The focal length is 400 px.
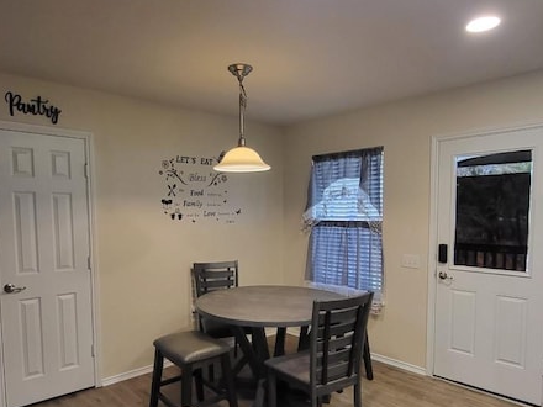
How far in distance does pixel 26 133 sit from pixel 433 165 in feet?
10.4

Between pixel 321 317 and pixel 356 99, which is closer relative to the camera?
pixel 321 317

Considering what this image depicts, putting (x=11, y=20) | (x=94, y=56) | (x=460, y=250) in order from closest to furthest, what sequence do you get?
(x=11, y=20)
(x=94, y=56)
(x=460, y=250)

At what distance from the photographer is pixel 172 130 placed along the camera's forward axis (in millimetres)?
3803

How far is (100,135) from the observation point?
339 centimetres

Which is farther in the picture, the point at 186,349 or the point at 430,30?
the point at 186,349

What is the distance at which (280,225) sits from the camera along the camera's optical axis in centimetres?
472

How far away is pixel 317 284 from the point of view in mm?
4257

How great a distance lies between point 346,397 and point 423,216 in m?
1.64

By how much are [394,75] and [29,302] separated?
3.17 metres

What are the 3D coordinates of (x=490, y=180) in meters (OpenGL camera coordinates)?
(1.70, 0.17, -3.05)

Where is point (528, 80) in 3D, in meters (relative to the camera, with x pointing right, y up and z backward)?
(1.83, 0.87, -2.84)

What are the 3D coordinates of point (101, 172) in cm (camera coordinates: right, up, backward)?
(-139, 25, -338)

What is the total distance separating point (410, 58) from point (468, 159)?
1.05 metres

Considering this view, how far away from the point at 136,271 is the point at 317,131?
231 centimetres

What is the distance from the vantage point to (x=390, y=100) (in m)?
3.60

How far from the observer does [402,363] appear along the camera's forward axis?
3.53 m

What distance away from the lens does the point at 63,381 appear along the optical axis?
123 inches

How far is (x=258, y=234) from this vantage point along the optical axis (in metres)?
4.48

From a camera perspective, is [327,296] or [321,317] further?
[327,296]

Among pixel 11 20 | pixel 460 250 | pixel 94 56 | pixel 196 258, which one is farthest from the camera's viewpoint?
pixel 196 258

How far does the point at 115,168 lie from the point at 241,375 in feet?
6.77

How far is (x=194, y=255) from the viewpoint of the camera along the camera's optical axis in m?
3.93
